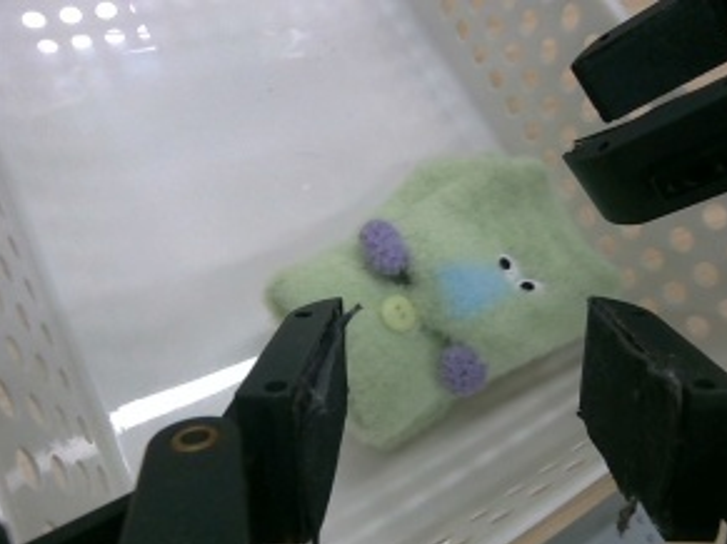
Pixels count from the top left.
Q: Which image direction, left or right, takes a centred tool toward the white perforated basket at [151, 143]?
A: Left.
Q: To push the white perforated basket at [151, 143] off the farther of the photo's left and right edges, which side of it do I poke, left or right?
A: Left.
